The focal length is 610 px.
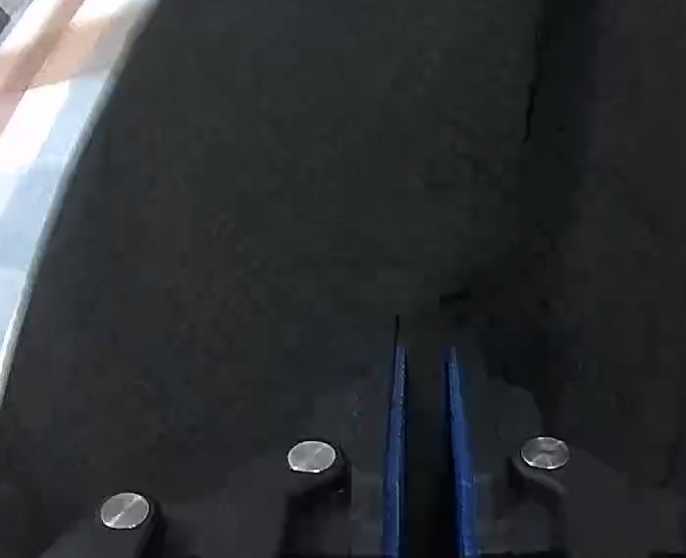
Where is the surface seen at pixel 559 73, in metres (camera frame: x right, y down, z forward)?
(0.063, -0.059, 0.161)

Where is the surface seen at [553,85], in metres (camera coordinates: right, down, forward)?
(0.060, -0.055, 0.161)

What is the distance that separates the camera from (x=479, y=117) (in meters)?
0.167

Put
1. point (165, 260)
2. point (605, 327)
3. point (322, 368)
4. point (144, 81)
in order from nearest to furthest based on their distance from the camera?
1. point (605, 327)
2. point (322, 368)
3. point (165, 260)
4. point (144, 81)

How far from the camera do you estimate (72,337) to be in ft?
0.689

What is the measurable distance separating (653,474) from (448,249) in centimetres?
7.7

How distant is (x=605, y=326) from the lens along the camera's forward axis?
13.1cm

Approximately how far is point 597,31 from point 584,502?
0.473 ft

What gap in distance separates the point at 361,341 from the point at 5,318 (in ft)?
0.661

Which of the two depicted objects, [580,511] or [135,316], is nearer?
[580,511]

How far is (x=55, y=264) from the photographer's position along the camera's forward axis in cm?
23.1

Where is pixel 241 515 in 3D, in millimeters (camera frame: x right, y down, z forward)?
(-13, 28, 69)

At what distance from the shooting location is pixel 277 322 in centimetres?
17.7

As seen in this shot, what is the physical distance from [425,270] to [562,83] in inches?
2.63

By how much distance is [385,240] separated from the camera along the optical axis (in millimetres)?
169

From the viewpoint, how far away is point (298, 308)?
0.175m

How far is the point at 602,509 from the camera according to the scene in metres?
0.064

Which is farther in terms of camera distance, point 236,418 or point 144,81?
point 144,81

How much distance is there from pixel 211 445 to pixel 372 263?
0.071m

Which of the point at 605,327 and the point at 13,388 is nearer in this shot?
the point at 605,327

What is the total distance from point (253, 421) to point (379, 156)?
86mm

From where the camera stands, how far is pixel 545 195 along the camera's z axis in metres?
0.150

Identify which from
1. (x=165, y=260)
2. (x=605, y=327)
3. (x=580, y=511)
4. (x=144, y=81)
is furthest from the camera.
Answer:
(x=144, y=81)
